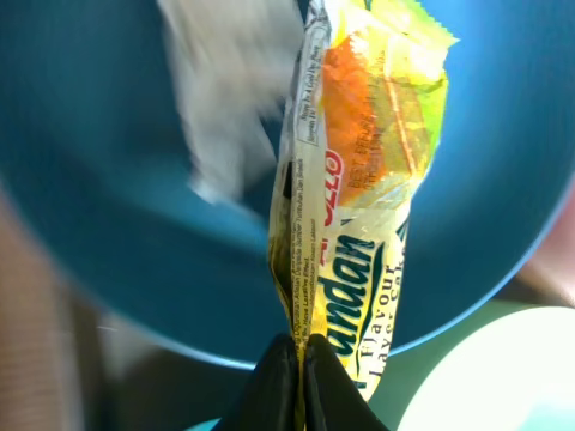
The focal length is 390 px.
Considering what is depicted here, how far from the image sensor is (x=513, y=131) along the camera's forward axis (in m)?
0.150

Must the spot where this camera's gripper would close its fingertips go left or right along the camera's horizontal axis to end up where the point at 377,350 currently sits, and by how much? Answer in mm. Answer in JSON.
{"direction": "right", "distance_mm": 21}

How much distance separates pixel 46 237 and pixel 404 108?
0.333ft

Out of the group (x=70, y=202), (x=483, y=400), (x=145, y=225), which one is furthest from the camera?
(x=483, y=400)

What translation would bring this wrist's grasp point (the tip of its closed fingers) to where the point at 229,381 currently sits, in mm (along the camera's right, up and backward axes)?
(-26, -39, -75)

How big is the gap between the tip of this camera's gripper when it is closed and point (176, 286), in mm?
53

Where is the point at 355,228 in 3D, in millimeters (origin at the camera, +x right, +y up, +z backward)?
(16, -3, -90)

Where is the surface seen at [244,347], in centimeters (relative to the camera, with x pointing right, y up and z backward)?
(-1.3, -4.1, -12.1)

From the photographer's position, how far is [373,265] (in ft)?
0.300

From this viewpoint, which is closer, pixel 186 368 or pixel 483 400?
pixel 186 368

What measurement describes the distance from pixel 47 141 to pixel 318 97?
3.41 inches

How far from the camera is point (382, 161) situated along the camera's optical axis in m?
0.092

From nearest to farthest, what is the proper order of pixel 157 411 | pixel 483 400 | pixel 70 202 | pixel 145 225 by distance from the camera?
pixel 70 202 → pixel 145 225 → pixel 157 411 → pixel 483 400

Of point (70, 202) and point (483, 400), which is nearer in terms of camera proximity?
point (70, 202)

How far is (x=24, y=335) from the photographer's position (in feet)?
0.492

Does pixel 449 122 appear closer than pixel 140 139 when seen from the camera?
No

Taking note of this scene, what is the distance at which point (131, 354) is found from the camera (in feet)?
0.524

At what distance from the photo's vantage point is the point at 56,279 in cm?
15.0

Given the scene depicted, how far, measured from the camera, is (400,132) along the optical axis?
3.69 inches

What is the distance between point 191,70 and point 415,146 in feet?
0.321

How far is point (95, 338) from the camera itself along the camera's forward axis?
15.6cm

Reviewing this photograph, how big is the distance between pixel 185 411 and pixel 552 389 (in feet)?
0.578

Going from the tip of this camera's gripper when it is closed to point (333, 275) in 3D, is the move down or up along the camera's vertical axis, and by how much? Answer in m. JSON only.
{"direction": "up", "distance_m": 0.020}

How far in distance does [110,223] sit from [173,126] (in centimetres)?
4.5

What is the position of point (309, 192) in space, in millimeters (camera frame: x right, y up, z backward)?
(5, 5, -87)

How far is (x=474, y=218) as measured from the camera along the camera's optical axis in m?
0.150

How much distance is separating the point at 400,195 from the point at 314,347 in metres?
0.041
